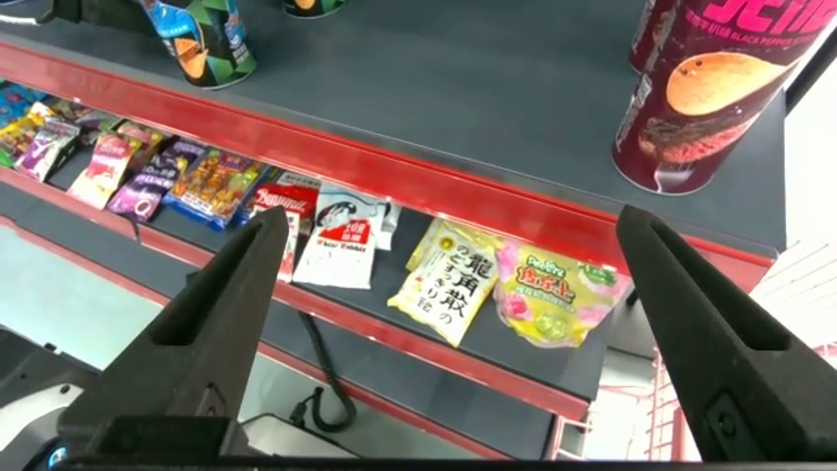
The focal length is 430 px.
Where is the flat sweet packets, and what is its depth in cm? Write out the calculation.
Position in the image: (457, 283)
Endpoints: (419, 259), (486, 298)
Size in the image = sqrt((486 - 419)^2 + (298 - 259)^2) = 78 px
Physical size ≈ 12.4 cm
Distance = focal length * physical size / size in the image = 430 * 12.4 / 78 = 68.4 cm
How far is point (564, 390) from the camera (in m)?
0.61
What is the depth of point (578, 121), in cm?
31.6
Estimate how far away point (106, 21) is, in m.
0.44
